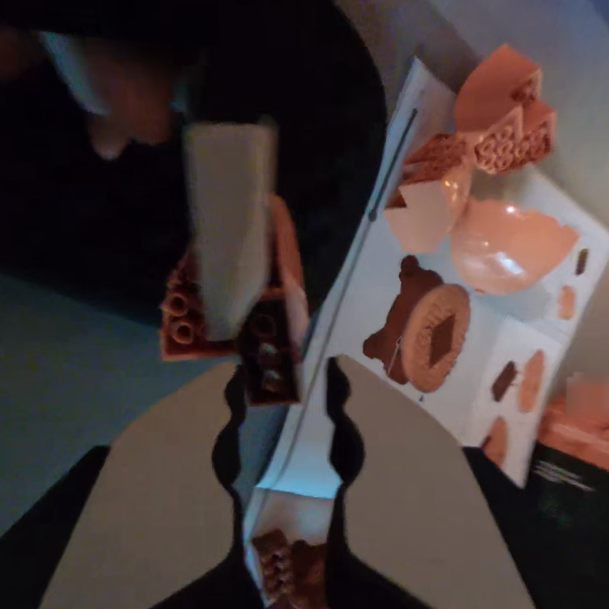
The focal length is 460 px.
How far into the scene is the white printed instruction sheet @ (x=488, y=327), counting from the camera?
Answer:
Looking through the camera, the white printed instruction sheet @ (x=488, y=327) is about 10.3 inches away.
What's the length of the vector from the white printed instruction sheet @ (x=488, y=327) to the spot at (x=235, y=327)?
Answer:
Measured point to point, the white printed instruction sheet @ (x=488, y=327) and the spot at (x=235, y=327) are 7.1 inches apart.
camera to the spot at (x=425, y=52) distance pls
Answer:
The spot at (x=425, y=52) has a depth from the camera of 8.8 inches.
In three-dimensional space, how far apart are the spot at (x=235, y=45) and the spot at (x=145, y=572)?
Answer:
Going straight from the spot at (x=235, y=45) to the spot at (x=145, y=572) covers 3.3 inches.
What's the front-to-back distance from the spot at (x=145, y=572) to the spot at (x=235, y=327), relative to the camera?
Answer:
The distance from the camera to the spot at (x=235, y=327) exceeds that to the spot at (x=145, y=572) by 2.5 inches.
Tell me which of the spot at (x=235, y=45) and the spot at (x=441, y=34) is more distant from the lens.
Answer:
When the spot at (x=235, y=45) and the spot at (x=441, y=34) are compared by camera distance, the farther is the spot at (x=441, y=34).
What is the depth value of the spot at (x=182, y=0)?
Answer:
The picture puts the spot at (x=182, y=0) at a depth of 3.3 inches.
